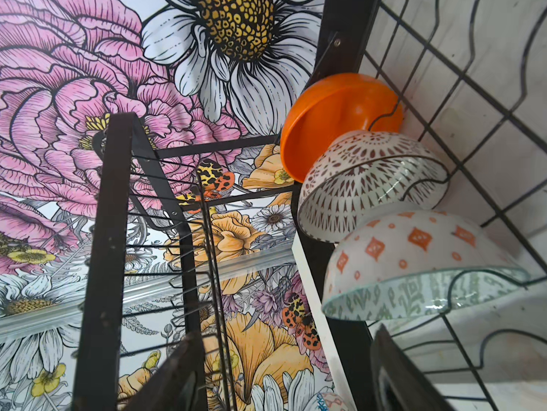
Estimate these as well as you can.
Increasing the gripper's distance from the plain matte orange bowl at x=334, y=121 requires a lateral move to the left.
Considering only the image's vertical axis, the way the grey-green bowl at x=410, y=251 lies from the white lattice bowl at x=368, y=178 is down.
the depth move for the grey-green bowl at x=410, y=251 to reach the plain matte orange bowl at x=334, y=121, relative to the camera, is farther
